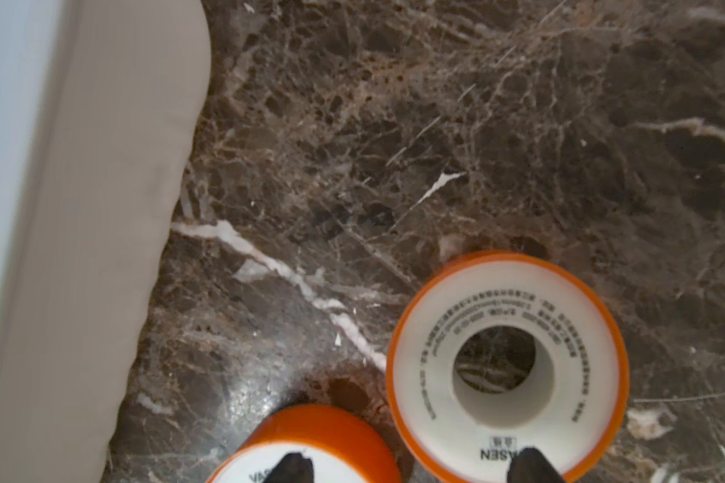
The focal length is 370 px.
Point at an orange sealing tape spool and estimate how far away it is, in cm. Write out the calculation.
Pixel: (465, 429)
Edge pixels: (389, 402), (623, 342)
Span in the image = √((623 - 389)² + (402 - 342)²) = 242 px
Actual span ≈ 7.3 cm
Depth = focal length × actual span / span in the image = 370 × 7.3 / 242 = 11.2 cm
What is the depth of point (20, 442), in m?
0.093
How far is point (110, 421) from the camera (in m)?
0.140
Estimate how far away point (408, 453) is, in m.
0.144
